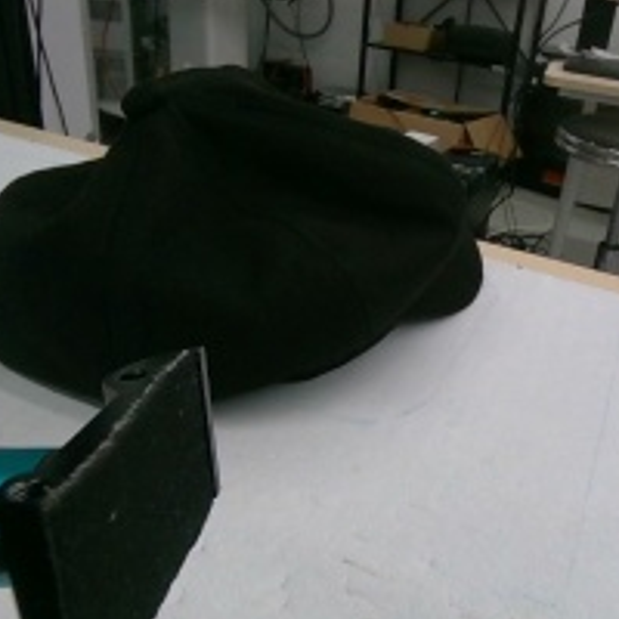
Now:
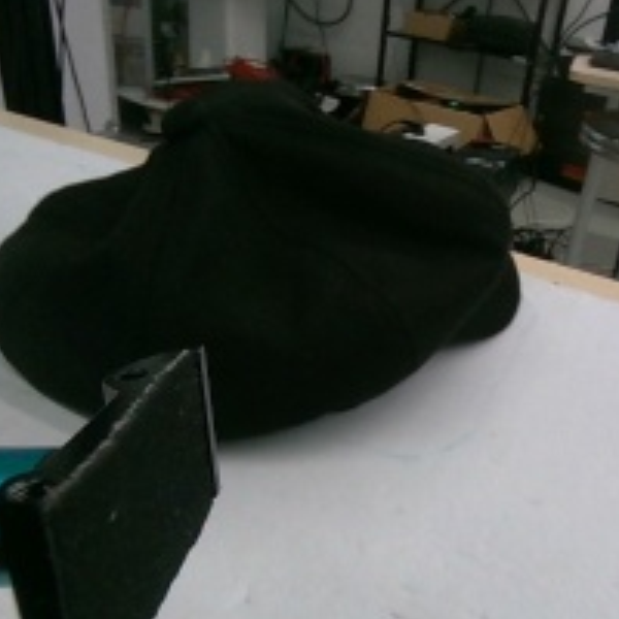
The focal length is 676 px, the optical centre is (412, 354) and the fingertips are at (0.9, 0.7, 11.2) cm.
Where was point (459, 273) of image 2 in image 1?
[414, 244]
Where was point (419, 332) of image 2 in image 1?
[374, 300]
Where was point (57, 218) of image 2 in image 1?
[20, 200]
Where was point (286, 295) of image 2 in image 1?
[242, 263]
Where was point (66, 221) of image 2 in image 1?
[28, 202]
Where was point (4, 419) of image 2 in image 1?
out of view
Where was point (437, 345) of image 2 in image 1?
[396, 316]
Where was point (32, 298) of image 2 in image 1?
out of view
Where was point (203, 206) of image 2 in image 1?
[161, 179]
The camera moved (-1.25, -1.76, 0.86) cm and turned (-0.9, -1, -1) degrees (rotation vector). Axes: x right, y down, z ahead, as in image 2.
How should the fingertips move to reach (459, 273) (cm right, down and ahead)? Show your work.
Same point in image 1: (414, 244)
Lens distortion: small
With the camera's turn undone = (414, 244) rotated by (0.9, 1, 1) degrees = (428, 233)
Parallax in y = 233 - 273 = -40 px
Pixels from centre = 233 - 354 = -121 px
Depth = (focal length * move down - pixels from centre * move ahead) / parallax = (676 * (-1.76) - (-121) * 0.86) / (-40) = (-1189.76 - (-104.06)) / (-40) = -1085.7 / (-40) = 27.1 cm
Right of the camera = (x - centre x) * depth / focal length = (459 - 412) * 27.1 / 676 = 1.9 cm
Down from the camera = (y - centre y) * depth / focal length = (273 - 354) * 27.1 / 676 = -3.2 cm
Offset = (right, down, depth) - fingertips = (1.9, -3.2, 27.1) - (0.9, 0.7, 11.2) = (1.0, -3.9, 15.9) cm
Between the fingers? no
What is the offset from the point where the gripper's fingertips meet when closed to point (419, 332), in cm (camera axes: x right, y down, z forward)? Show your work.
Same point in image 1: (374, 300)
Lens distortion: small
With the camera's turn undone = (374, 300) rotated by (0.9, 1, 1) degrees = (387, 289)
Parallax in y = 289 - 332 = -43 px
Pixels from centre = 289 - 354 = -65 px
Depth = (focal length * move down - pixels from centre * move ahead) / parallax = (676 * (-1.76) - (-65) * 0.86) / (-43) = (-1189.76 - (-55.9)) / (-43) = -1133.86 / (-43) = 26.4 cm
Right of the camera = (x - centre x) * depth / focal length = (419 - 412) * 26.4 / 676 = 0.3 cm
Down from the camera = (y - centre y) * depth / focal length = (332 - 354) * 26.4 / 676 = -0.9 cm
Offset = (right, down, depth) - fingertips = (0.3, -0.9, 26.4) - (0.9, 0.7, 11.2) = (-0.6, -1.6, 15.2) cm
Between the fingers? no
